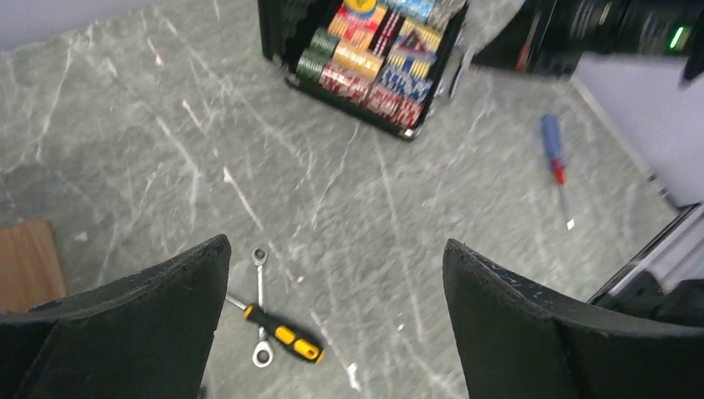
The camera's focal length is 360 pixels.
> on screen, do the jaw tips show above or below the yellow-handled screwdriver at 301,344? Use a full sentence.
The jaw tips appear above the yellow-handled screwdriver at 301,344 in the picture.
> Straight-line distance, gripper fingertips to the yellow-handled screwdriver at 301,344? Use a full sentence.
The yellow-handled screwdriver at 301,344 lies roughly 11.6 in from the fingertips.
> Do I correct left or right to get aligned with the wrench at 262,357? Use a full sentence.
To reach the wrench at 262,357, the hand has to go left.
